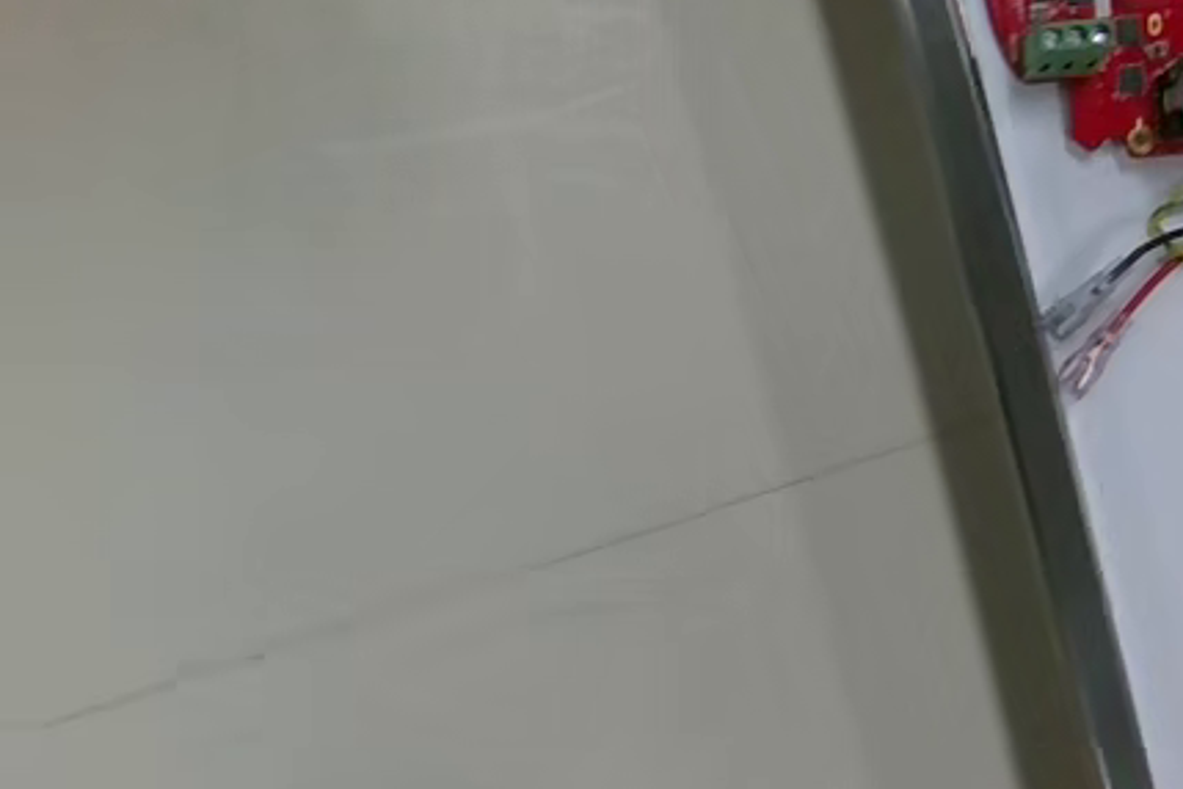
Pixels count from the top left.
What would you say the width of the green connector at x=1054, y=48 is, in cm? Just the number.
1.2
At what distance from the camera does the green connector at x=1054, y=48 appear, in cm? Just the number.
23.7
